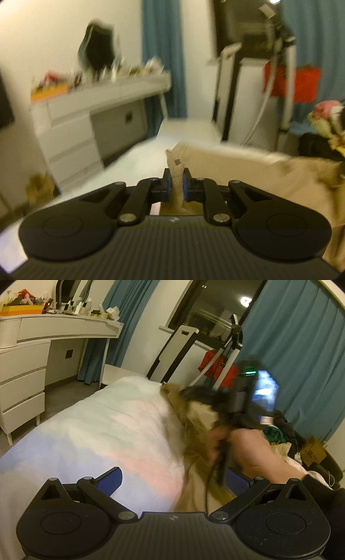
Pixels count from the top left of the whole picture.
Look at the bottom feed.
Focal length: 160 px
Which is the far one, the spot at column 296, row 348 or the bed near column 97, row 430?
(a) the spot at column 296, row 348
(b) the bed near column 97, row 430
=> a
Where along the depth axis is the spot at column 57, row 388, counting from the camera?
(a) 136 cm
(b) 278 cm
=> a
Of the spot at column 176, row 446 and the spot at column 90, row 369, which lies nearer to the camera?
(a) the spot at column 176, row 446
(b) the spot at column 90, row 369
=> a
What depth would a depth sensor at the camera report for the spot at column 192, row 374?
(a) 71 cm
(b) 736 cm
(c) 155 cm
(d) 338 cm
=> c
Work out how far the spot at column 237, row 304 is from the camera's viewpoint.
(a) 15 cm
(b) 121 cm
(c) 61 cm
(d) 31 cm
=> b
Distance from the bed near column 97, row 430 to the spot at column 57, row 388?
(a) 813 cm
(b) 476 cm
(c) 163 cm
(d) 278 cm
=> c
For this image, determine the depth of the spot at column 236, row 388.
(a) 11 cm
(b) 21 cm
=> b
